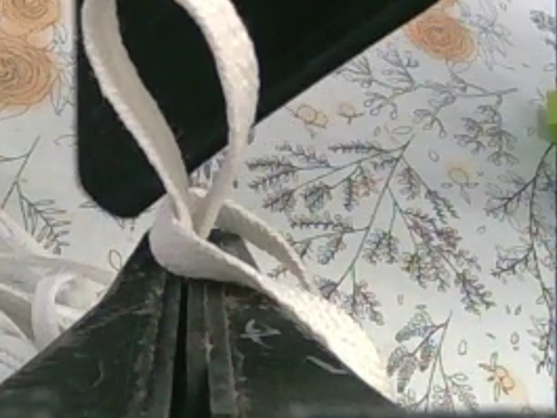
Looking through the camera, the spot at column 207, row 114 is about 15.2 cm away.
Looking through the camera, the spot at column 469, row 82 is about 43.9 cm away.
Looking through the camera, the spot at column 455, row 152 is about 40.2 cm away.
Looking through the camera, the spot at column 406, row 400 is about 31.2 cm away.
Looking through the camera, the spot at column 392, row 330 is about 32.9 cm away.
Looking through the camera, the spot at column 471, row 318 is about 34.5 cm away.
